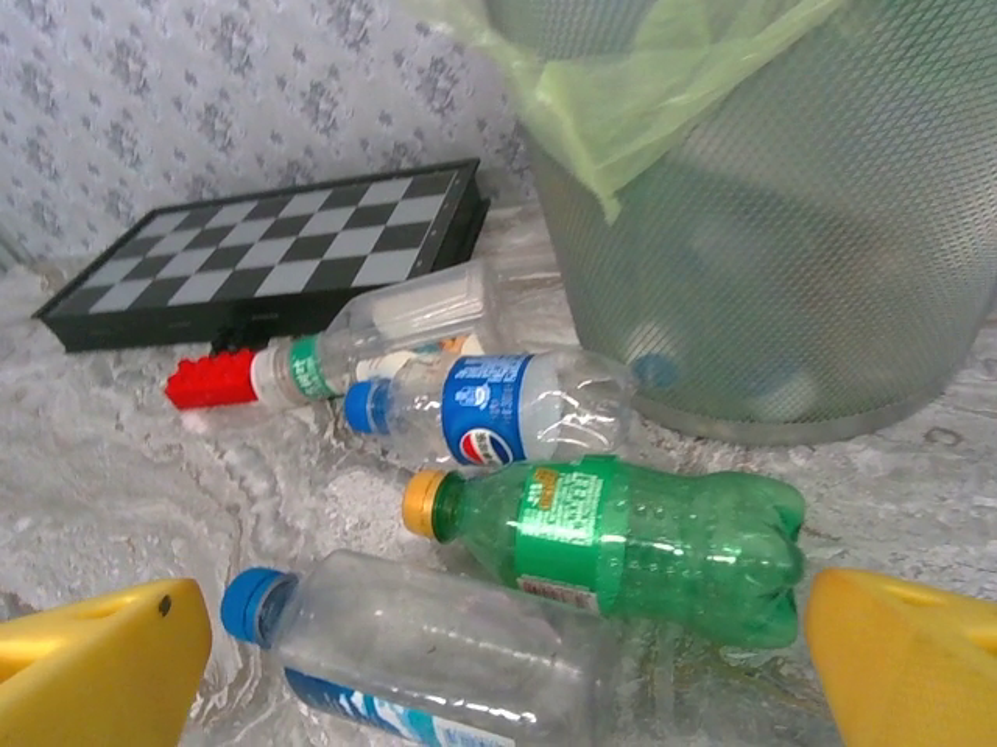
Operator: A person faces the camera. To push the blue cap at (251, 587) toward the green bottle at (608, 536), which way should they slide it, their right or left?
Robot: Left
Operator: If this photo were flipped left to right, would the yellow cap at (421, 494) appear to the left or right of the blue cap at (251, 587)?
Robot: Left
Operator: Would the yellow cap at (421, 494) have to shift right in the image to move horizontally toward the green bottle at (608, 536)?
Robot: Yes
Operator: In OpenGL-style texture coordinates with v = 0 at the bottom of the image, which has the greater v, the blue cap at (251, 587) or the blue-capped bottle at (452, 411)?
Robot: The blue-capped bottle
